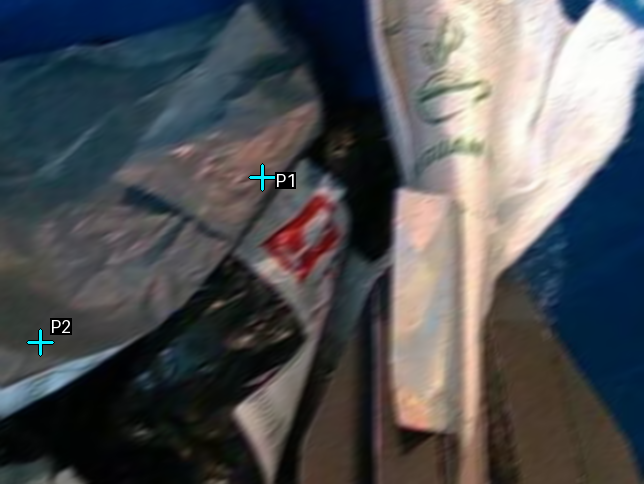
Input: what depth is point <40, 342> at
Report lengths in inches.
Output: Roughly 9 inches from the viewpoint.
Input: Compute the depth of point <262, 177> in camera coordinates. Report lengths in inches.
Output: Depth: 11 inches.
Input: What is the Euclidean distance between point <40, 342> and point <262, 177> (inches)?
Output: Around 4 inches, point to point.
